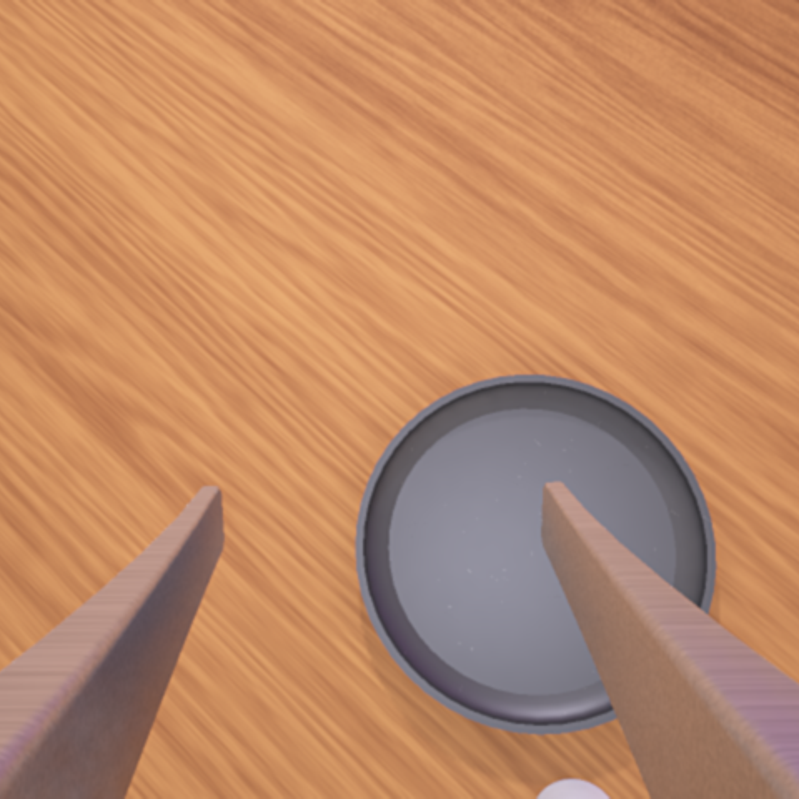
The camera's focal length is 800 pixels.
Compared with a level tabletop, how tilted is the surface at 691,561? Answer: 32°.
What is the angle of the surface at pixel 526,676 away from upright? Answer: 90°.
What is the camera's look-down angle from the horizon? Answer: 76°.
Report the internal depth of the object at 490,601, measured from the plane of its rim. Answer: 8 millimetres.
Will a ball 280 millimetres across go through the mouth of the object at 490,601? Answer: Nope.
